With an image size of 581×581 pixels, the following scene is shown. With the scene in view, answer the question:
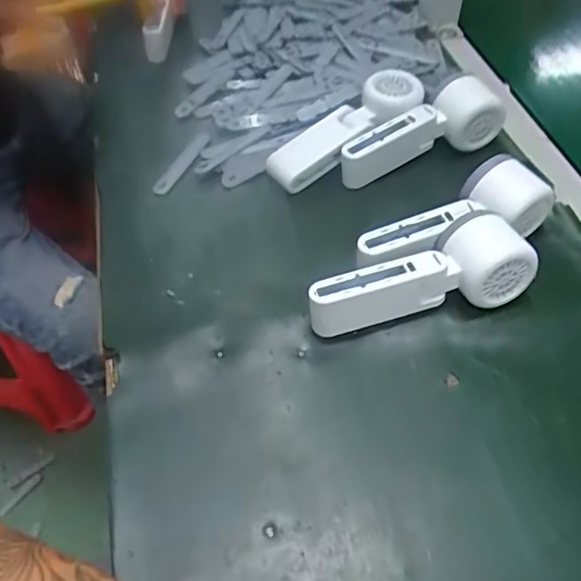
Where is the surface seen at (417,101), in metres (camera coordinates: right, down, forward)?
(0.121, -0.181, 0.556)

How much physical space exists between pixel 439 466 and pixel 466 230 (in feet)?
0.570

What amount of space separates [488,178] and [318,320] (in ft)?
0.625

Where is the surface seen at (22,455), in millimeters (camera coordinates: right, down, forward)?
(-537, 330, 1163)

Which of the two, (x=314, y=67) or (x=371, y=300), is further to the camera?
(x=314, y=67)

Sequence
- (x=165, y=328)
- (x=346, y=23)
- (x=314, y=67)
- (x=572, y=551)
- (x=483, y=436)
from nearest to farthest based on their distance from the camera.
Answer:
(x=572, y=551), (x=483, y=436), (x=165, y=328), (x=314, y=67), (x=346, y=23)

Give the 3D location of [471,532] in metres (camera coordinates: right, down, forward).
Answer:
(0.108, 0.144, 0.346)

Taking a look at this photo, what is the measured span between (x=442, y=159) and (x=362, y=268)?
217 millimetres

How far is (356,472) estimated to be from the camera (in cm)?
37.3

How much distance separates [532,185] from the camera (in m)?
0.460

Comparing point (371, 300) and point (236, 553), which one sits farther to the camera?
point (371, 300)

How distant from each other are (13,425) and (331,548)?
1.008m

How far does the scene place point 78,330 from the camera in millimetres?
688

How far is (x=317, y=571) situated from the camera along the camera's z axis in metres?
0.335

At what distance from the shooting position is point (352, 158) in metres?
0.524

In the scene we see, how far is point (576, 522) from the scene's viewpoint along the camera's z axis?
0.352 m

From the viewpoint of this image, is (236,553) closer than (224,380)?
Yes

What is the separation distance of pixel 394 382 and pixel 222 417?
4.85 inches

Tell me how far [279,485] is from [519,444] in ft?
0.521

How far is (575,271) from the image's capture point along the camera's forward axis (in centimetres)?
46.4

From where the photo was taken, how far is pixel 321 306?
1.351ft

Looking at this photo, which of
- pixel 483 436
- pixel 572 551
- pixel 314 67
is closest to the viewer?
pixel 572 551

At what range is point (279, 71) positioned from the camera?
660mm
